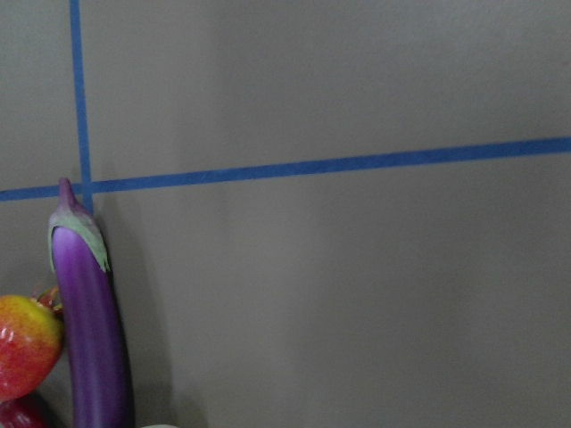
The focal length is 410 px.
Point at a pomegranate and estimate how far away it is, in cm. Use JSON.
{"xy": [25, 347], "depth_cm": 30.0}
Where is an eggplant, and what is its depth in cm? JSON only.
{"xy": [90, 330], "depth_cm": 31.6}
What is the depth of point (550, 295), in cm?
25.8
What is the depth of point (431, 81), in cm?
27.6
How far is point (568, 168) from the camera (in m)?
0.254
